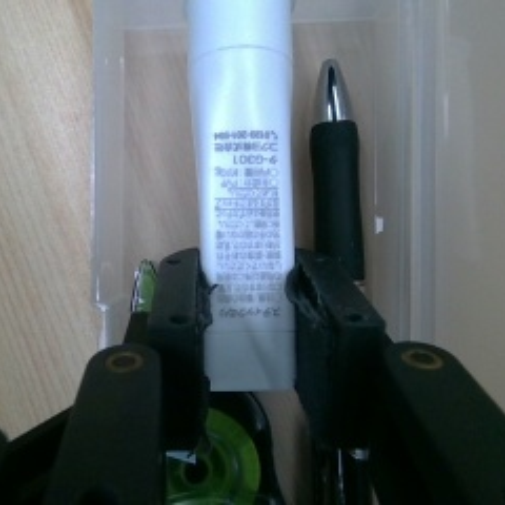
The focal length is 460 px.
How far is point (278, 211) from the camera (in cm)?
8.8
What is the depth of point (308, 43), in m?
0.120
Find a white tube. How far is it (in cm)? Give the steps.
Location: (240, 47)
Edges: (200, 195), (290, 195)
Span in pixels = 290 - 200 = 90 px
Actual span ≈ 1.7 cm
Distance = focal length * actual span / span in pixels = 460 * 1.7 / 90 = 8.7 cm
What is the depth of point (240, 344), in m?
0.088
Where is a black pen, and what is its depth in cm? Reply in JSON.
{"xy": [335, 131], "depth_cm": 11.0}
